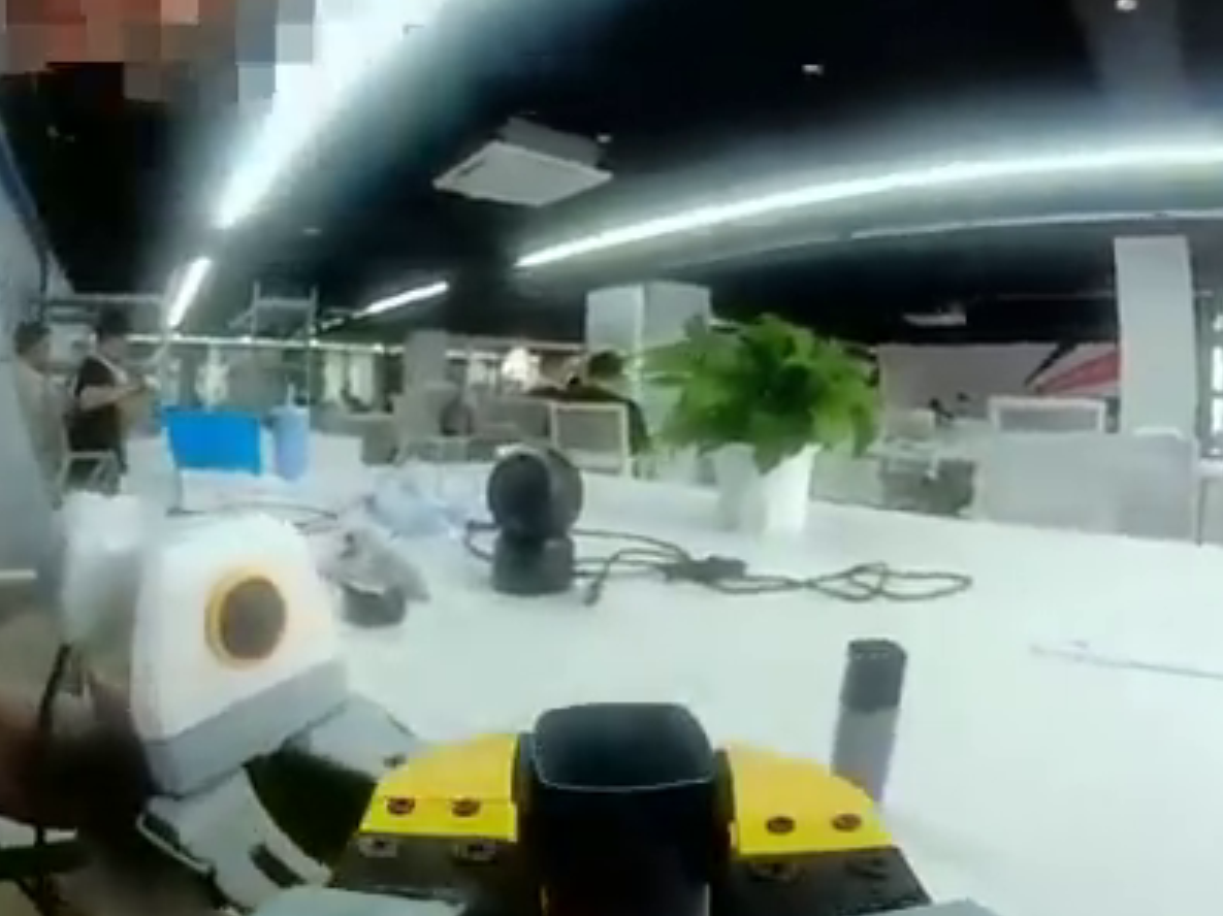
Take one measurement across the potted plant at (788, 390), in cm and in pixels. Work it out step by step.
Physical span ≈ 24.3 cm
Edges: (708, 453), (845, 346)
Apparent span = √((845 - 708)² + (453 - 346)²) = 174 px
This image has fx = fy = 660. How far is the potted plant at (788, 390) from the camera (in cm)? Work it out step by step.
Distance = focal length · physical span / apparent span = 660 · 24.3 / 174 = 92.2 cm
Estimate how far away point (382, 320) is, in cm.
523.7
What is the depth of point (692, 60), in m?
2.84
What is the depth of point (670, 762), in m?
0.10
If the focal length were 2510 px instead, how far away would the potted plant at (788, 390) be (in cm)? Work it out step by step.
Distance = focal length · physical span / apparent span = 2510 · 24.3 / 174 = 350.5 cm
